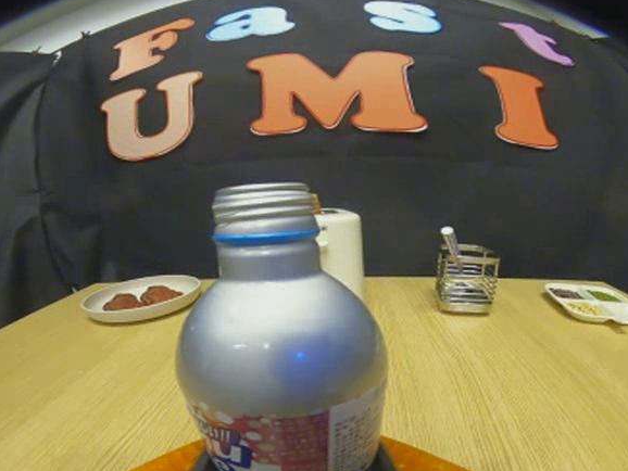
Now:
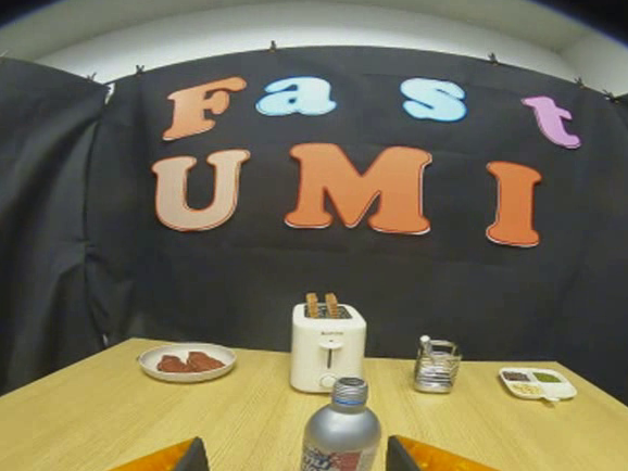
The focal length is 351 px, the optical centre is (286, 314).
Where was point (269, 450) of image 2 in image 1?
hidden
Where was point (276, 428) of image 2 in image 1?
hidden
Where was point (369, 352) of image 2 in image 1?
[371, 267]
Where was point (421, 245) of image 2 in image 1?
[419, 146]
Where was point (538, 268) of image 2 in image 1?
[563, 173]
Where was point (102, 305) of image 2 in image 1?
[67, 256]
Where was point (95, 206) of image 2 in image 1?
[48, 156]
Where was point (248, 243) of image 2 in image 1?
[211, 160]
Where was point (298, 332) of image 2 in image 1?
hidden
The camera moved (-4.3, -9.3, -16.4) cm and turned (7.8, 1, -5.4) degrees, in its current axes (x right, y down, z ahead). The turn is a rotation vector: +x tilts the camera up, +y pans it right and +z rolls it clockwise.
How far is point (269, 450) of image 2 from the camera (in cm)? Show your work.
Same point in image 1: hidden, so can't triangulate
Depth: about 49.2 cm
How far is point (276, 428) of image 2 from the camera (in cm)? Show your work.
Same point in image 1: hidden, so can't triangulate
Depth: about 56.1 cm
